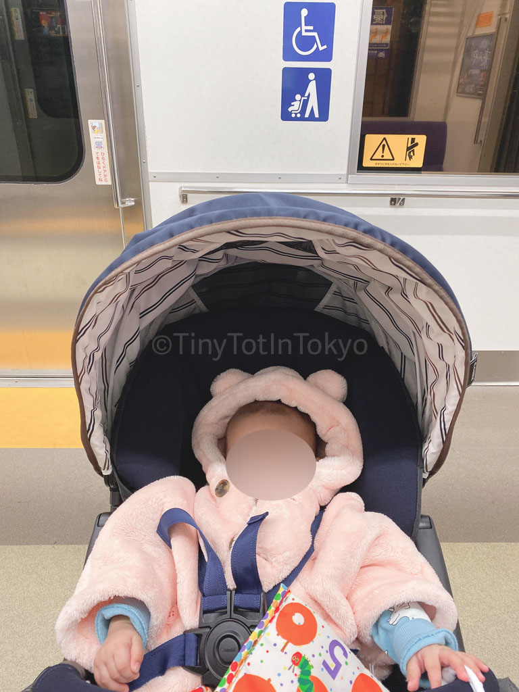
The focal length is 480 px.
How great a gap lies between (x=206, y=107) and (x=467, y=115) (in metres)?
1.00

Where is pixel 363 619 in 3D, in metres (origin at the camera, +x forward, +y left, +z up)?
(0.76, -0.16, -0.43)

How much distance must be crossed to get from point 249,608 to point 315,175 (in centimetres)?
160

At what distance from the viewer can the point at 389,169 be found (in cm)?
193

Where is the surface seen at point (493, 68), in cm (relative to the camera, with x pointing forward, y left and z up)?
(181, -88, 104)

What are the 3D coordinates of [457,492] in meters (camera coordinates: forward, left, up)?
(1.73, -0.71, -0.52)

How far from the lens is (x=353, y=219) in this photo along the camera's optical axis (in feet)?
2.26

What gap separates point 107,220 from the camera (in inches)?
82.4

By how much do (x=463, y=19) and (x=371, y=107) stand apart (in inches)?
16.2

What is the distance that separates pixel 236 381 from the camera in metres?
1.10

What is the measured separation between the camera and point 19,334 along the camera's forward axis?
7.62 ft

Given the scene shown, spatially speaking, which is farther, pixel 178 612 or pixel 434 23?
pixel 434 23

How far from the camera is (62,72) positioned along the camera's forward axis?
6.09 feet

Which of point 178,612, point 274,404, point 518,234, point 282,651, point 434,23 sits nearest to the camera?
point 282,651

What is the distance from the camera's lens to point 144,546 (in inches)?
32.9

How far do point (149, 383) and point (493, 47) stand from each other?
70.2 inches

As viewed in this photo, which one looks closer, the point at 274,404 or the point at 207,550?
the point at 207,550

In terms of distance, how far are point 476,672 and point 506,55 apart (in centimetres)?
201

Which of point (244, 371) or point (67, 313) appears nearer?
point (244, 371)

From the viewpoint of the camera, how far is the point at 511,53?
1794mm

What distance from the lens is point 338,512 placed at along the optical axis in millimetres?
918

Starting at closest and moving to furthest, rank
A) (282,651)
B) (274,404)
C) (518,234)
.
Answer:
(282,651) < (274,404) < (518,234)

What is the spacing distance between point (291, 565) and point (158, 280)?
0.58m
